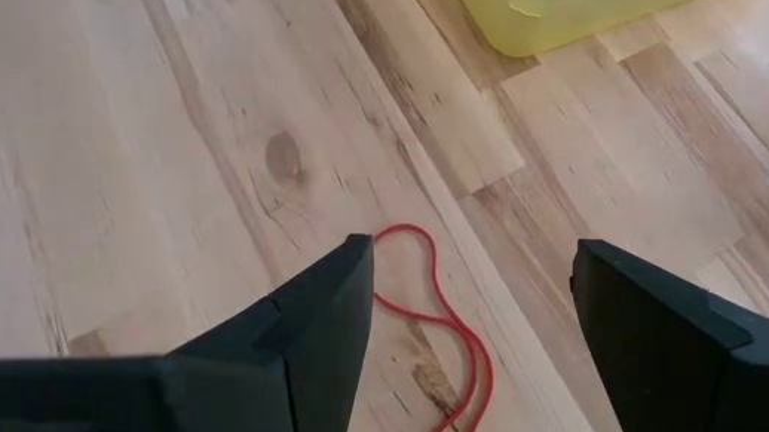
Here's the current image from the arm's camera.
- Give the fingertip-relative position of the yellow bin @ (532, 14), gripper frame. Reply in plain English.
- 1.5 in right, 1.7 in up and 5.9 in forward to reach the yellow bin @ (532, 14).
